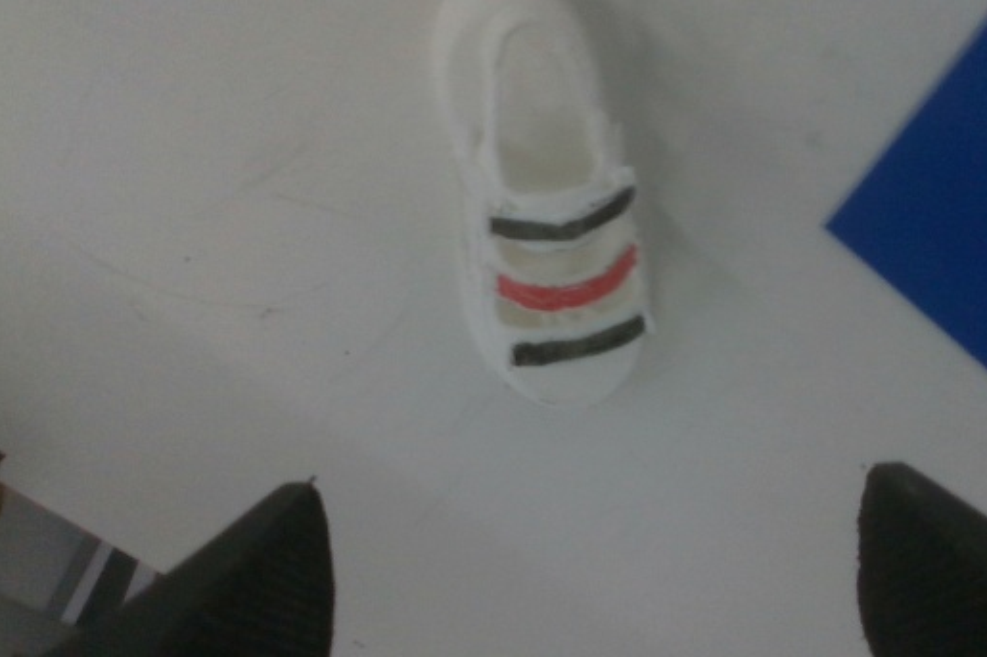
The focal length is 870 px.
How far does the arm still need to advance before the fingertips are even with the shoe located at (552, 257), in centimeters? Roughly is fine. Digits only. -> 13
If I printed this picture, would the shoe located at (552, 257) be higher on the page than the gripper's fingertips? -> yes
